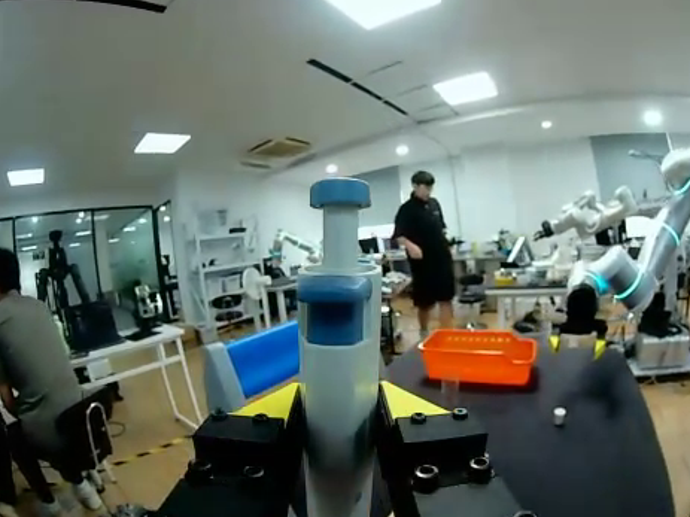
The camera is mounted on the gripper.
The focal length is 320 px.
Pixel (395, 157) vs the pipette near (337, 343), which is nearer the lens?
the pipette near (337, 343)
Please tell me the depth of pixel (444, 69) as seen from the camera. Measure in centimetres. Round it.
approximately 246 centimetres
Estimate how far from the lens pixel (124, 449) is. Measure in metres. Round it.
approximately 1.40 metres
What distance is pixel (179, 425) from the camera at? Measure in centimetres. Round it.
approximately 179 centimetres
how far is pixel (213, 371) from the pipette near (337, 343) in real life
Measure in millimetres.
approximately 286 millimetres
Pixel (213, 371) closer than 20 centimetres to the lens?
no
